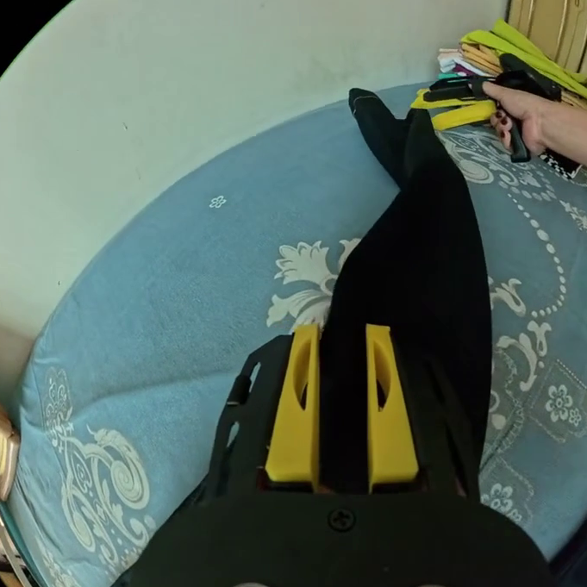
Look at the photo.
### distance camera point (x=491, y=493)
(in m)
about 0.093 m

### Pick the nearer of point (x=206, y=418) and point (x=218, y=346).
point (x=206, y=418)

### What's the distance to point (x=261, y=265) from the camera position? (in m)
about 0.229 m

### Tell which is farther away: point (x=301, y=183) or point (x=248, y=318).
point (x=301, y=183)

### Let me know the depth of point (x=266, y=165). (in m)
about 0.309 m

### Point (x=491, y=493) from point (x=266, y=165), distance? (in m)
about 0.421 m

